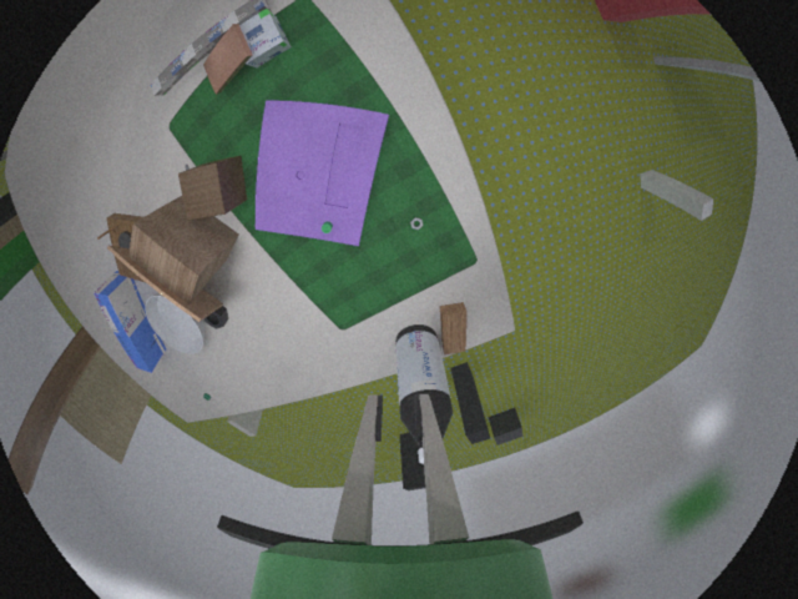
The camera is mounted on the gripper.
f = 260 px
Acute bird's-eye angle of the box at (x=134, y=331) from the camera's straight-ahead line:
12°
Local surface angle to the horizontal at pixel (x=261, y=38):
0°
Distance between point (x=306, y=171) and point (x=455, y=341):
309 millimeters
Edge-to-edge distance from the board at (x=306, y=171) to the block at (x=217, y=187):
17 millimeters
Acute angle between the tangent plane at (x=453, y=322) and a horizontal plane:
0°
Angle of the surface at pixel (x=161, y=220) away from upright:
0°
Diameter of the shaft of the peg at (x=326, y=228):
11 millimeters
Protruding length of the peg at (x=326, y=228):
9 millimeters
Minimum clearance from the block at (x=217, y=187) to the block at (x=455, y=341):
294 millimeters
